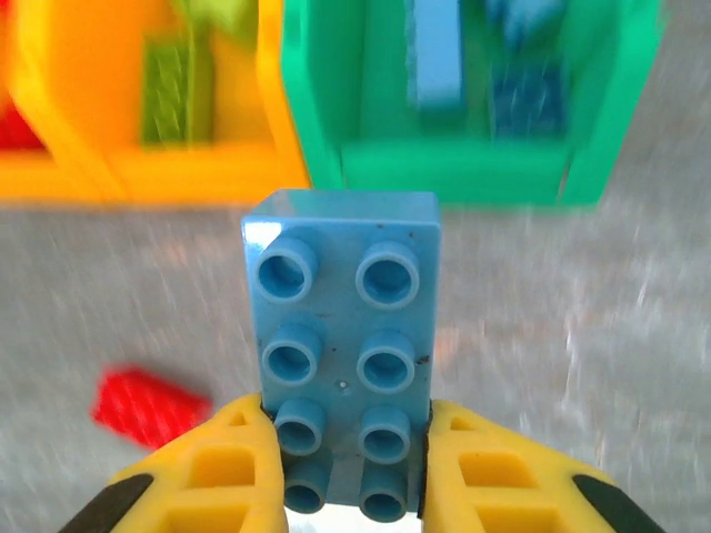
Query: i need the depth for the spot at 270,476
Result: The depth is 63 mm.
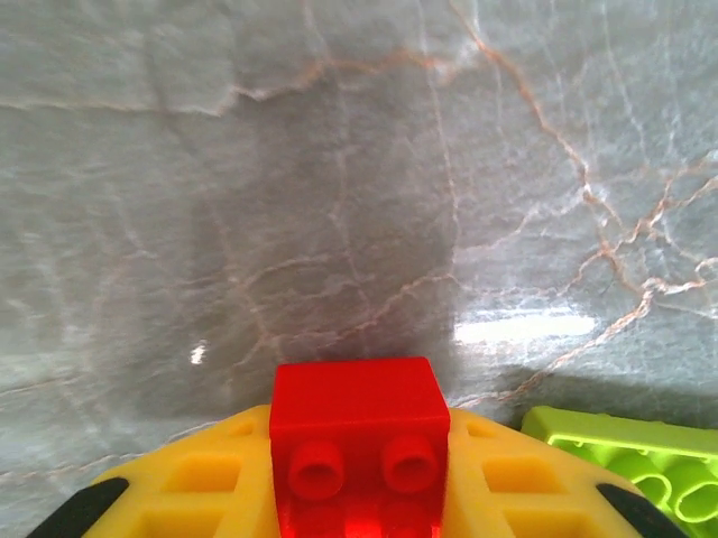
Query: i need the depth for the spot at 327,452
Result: The depth is 71 mm.
